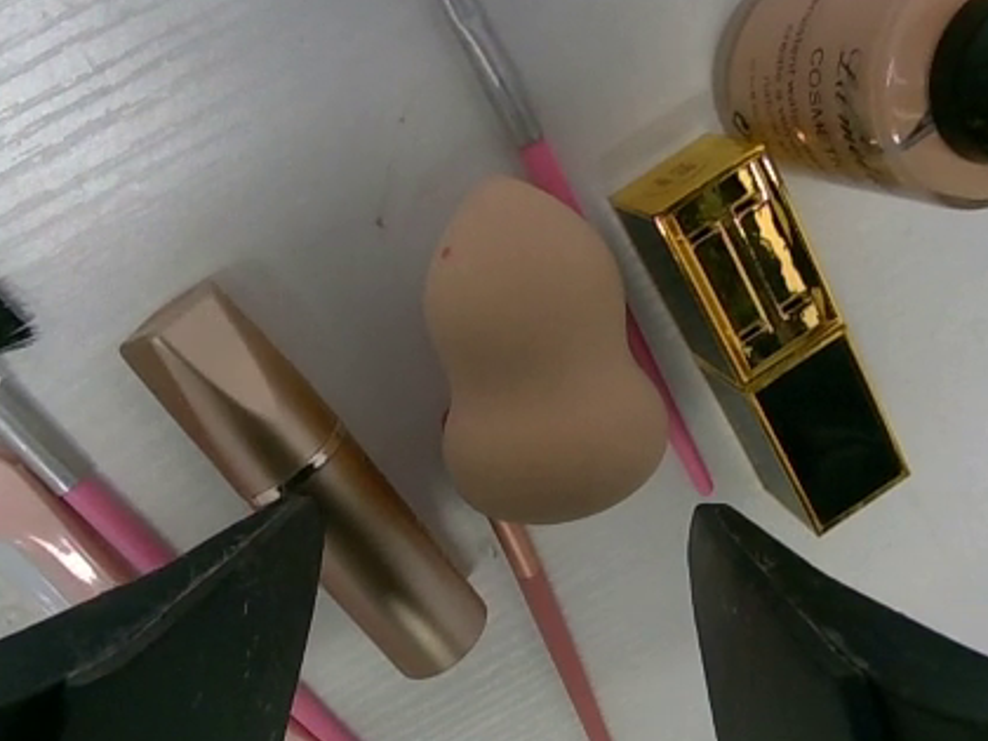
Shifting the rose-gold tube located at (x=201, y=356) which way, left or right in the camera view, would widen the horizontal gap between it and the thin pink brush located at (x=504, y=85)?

Left

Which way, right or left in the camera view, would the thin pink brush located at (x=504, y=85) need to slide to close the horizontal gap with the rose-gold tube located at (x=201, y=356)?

Left

